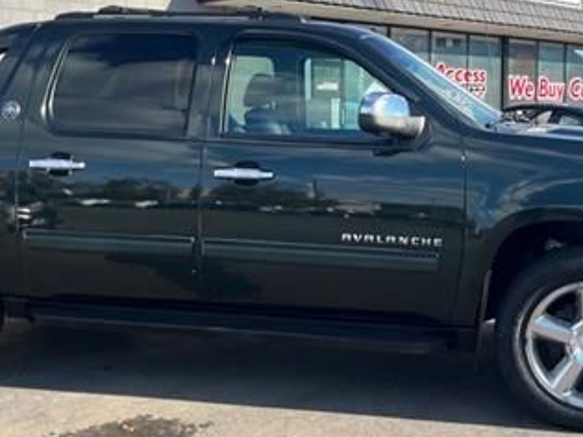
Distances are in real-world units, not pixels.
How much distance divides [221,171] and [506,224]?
1375 mm

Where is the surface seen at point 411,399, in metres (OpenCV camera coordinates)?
(0.61, 0.91, 4.83)

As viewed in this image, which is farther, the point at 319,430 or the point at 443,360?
the point at 443,360

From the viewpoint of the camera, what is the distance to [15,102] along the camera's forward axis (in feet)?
16.3

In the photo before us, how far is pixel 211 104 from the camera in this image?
472 centimetres

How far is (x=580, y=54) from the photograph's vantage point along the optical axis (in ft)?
77.9

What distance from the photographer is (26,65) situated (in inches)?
197

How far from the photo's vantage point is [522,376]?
172 inches

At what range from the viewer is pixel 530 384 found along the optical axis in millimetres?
4379

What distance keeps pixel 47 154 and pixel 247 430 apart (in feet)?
5.67

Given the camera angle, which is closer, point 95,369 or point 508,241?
point 508,241

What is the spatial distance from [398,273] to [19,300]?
204 cm

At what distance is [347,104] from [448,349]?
4.18 feet

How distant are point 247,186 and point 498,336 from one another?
137 cm

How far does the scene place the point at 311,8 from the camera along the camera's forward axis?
48.7 feet

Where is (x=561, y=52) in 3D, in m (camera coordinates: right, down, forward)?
(6.52, -4.00, 22.84)

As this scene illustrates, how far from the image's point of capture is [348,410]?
4658 mm

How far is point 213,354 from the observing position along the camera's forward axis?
563 centimetres

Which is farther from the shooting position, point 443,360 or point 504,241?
point 443,360

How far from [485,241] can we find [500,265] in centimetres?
32

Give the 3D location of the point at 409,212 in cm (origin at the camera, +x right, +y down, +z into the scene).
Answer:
(55, -3, 441)
